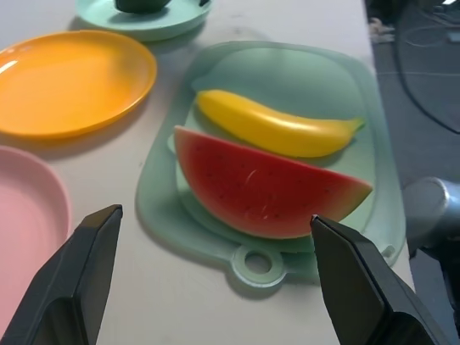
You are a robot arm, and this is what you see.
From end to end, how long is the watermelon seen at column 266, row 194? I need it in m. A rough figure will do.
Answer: 0.11
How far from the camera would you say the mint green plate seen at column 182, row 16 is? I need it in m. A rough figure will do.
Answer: 0.48
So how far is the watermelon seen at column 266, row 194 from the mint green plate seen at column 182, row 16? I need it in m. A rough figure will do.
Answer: 0.38
